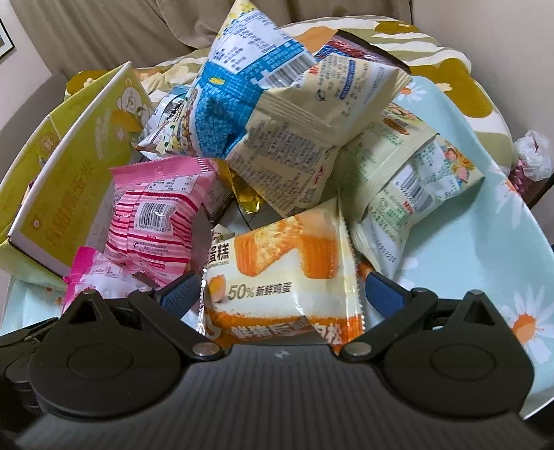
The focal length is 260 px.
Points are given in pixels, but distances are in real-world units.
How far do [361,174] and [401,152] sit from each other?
0.03 metres

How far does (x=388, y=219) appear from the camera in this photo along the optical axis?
0.14 meters

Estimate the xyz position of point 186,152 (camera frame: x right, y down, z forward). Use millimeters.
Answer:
(-57, -39, 148)

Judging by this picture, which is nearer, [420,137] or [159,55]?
[420,137]

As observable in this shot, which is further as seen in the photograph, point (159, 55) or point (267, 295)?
point (159, 55)

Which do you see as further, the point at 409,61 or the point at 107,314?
the point at 409,61

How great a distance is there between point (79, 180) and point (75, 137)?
46 mm

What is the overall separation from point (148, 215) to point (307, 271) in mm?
127

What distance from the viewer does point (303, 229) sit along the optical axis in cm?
12.7

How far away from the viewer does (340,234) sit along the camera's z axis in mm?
135

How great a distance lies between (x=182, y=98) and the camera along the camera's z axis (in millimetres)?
250

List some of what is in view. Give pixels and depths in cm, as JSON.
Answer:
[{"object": "orange-and-white cake pack", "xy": [280, 277], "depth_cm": 11.4}, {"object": "blue-and-cream bag", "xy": [277, 104], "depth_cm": 10.5}, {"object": "green-cream pack", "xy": [408, 187], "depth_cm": 13.8}, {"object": "light-blue daisy cloth", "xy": [484, 249], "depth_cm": 14.1}]

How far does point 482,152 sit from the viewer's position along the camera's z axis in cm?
15.3

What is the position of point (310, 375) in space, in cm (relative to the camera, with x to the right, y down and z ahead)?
(0.7, 3.4, 4.8)

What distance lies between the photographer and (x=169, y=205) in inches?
6.96

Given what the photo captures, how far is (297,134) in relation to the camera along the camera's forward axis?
0.382 feet

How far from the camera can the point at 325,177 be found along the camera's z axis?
0.487 feet

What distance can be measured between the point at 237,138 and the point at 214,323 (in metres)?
0.09
